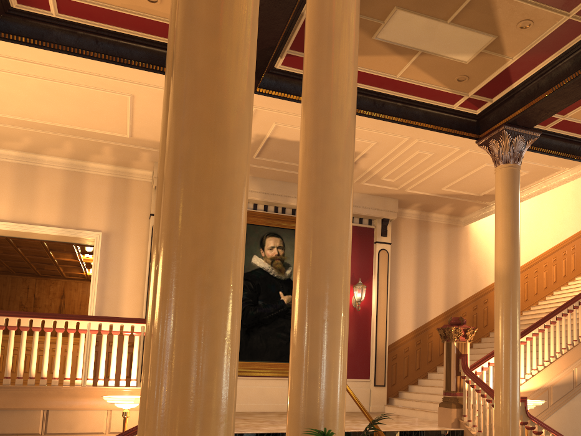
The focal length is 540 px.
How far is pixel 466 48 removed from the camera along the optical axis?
22.1 feet

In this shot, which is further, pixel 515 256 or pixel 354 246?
pixel 354 246

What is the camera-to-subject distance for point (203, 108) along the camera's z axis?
90.3 inches

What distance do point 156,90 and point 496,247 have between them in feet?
17.8

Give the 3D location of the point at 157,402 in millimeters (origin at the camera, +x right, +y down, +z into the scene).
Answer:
(-495, 691, 2003)

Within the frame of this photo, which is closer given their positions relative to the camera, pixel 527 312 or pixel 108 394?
pixel 108 394

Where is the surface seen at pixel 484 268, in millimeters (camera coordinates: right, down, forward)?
(4934, 1248, 13394)

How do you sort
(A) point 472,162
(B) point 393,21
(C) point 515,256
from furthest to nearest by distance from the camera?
(A) point 472,162 > (C) point 515,256 > (B) point 393,21

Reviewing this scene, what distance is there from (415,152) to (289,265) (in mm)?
3569

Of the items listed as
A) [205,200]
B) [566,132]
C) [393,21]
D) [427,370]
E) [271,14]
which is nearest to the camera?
[205,200]

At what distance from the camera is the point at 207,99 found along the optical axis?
2.31 meters

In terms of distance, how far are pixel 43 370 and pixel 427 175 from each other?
7.64m

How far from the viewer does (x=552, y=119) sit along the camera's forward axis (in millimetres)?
8240

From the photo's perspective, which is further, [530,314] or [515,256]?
[530,314]

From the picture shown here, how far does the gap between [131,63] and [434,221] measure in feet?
27.8

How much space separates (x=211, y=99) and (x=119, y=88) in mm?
6617

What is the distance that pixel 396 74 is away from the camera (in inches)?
290

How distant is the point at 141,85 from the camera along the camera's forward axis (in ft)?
27.0

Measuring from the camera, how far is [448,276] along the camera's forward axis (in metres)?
13.0

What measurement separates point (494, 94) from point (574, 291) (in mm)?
7509

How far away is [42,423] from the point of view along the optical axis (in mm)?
6517

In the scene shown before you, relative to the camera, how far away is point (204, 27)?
7.86 feet

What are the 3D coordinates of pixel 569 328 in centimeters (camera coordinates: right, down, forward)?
(497, 191, 909)
